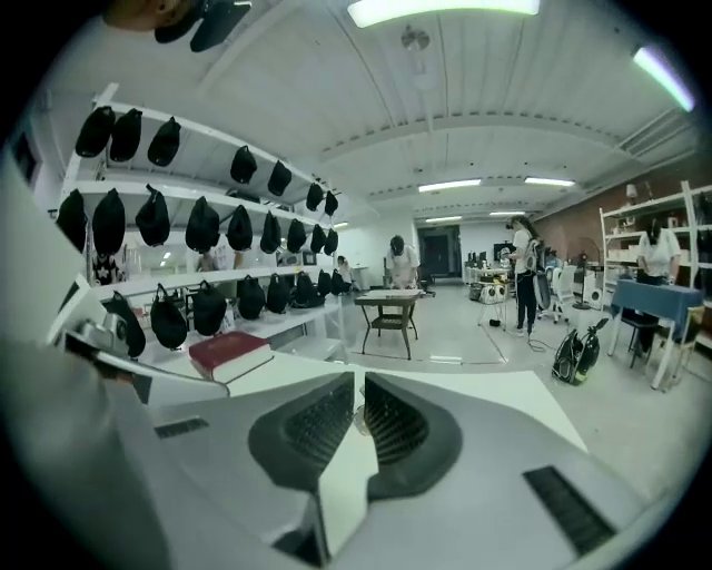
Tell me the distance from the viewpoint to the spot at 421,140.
1.98 meters
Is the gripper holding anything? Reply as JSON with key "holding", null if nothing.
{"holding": null}
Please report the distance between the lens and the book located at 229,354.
0.30 meters
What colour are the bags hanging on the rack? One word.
Black
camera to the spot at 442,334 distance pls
2.14 meters
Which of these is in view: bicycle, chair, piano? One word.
Chair
